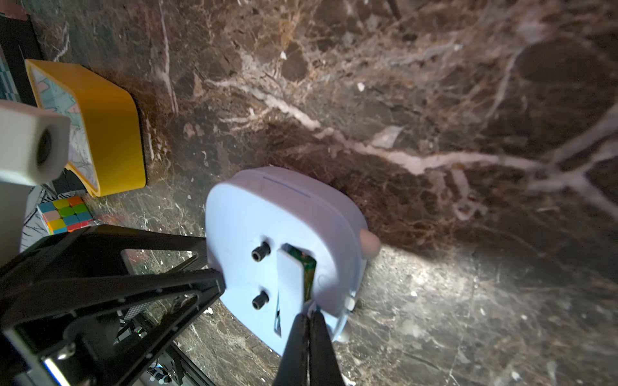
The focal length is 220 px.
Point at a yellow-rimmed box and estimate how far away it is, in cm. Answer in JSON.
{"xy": [71, 91], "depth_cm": 18.0}
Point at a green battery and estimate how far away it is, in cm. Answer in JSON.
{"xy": [297, 253], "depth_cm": 9.2}
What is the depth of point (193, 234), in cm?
22.2
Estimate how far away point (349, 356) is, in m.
0.15
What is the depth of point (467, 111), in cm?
8.1
